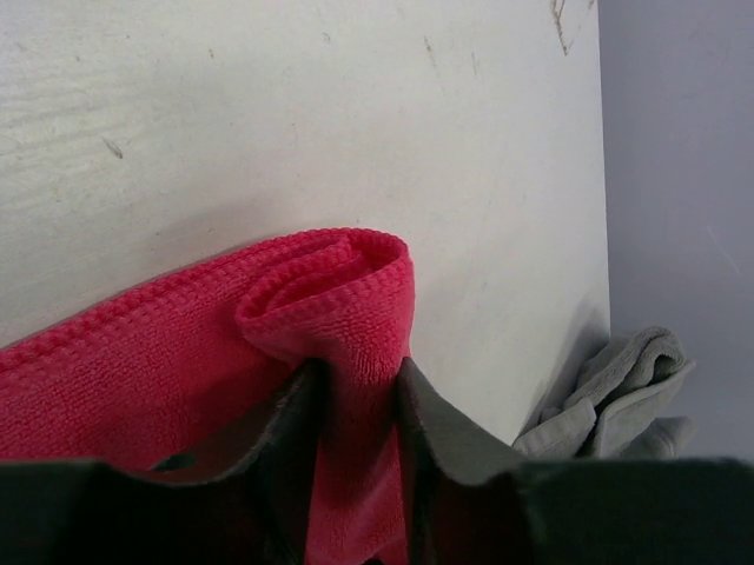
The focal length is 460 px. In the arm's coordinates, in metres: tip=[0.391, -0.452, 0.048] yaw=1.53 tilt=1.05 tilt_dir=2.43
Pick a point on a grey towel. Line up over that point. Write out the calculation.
Grey towel: pixel (608, 418)
Where the gripper would land: (293, 345)
Error right in the image ≈ 0.274 m
Error up in the image ≈ -0.098 m
Image right, in the arm's axes = (cos(yaw), sin(yaw)) = (cos(1.53), sin(1.53)) = (0.041, 0.999)
Image up, in the arm's axes = (-sin(yaw), cos(yaw)) = (-0.999, 0.041)
Move = error right * image right + error up * image up = 0.274 * (0.041, 0.999) + (-0.098) * (-0.999, 0.041) = (0.109, 0.270) m
Target = tip + move = (0.391, -0.452) + (0.109, 0.270) = (0.500, -0.182) m
Distance to move = sqrt(0.109^2 + 0.270^2) = 0.291 m
Lined up before the move (within 0.02 m)? 0.291 >= 0.02, so no
